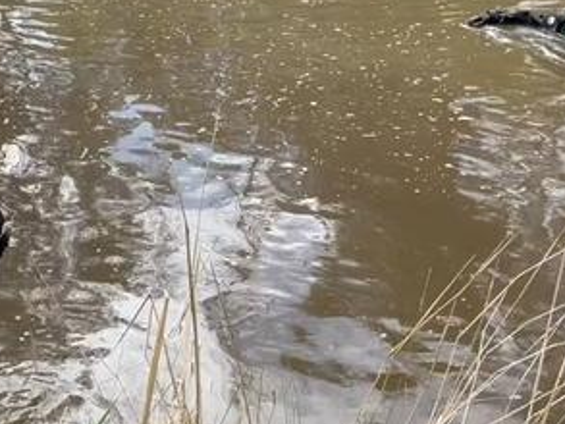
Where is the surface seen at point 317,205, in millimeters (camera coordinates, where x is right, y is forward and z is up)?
(188, 6469, 37)

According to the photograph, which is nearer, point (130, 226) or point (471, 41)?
point (130, 226)

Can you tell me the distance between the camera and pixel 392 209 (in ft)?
21.0

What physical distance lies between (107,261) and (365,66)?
4.10 m

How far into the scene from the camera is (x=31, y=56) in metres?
9.35

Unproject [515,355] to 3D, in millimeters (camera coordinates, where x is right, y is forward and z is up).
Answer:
(933, 4796, -579)

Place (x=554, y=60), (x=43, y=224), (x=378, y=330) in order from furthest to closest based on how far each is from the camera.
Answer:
(x=554, y=60), (x=43, y=224), (x=378, y=330)

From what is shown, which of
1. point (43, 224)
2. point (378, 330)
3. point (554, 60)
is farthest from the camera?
point (554, 60)

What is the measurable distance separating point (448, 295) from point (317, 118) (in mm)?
2815

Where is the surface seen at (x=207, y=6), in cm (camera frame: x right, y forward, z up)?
(-73, 1131, 199)

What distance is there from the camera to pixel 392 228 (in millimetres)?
6163

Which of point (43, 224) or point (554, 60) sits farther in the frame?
point (554, 60)

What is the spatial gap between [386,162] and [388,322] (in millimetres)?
2159

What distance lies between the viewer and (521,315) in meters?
5.20

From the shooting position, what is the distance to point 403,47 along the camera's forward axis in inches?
387

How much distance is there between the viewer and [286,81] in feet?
29.0

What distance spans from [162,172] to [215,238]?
105 centimetres

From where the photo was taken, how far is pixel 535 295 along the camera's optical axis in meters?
5.42

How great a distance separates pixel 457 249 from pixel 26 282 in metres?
2.14

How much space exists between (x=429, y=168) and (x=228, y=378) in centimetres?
279

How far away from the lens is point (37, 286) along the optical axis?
17.6 ft

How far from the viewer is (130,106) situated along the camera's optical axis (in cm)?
819

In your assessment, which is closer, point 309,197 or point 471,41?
point 309,197
